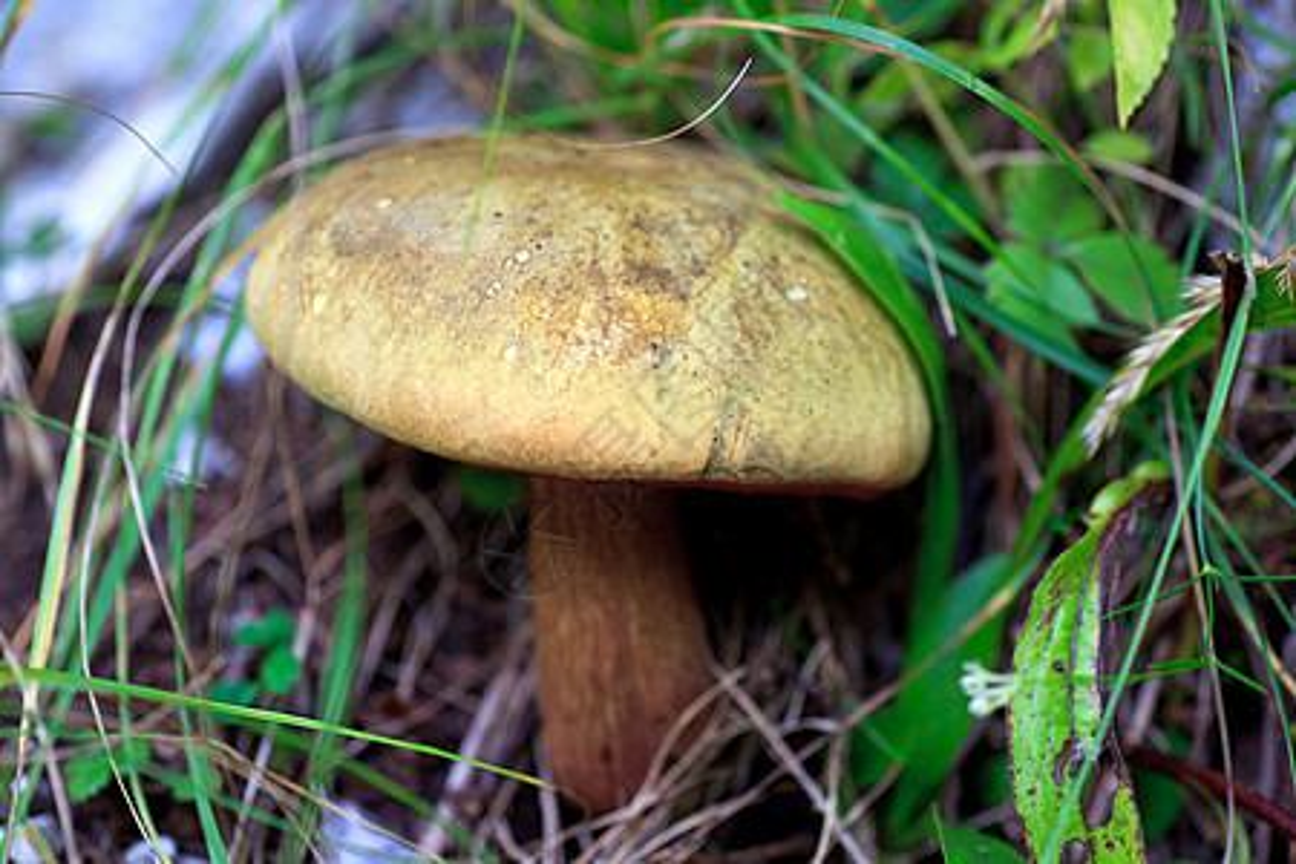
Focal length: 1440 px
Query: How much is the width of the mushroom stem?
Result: A gripper closing on the mushroom stem needs an opening of about 0.031 meters.
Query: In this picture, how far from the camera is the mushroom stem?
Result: Judging by eye, the mushroom stem is 0.263 meters from the camera.
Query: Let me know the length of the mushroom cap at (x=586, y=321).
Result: Based on the photo, the length of the mushroom cap at (x=586, y=321) is estimated at 0.102 meters.
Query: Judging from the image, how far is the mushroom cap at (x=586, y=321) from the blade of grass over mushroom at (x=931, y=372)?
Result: Measured point to point, the mushroom cap at (x=586, y=321) and the blade of grass over mushroom at (x=931, y=372) are 0.066 meters apart.
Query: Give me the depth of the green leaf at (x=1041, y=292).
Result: The green leaf at (x=1041, y=292) sits 0.246 meters from the camera.
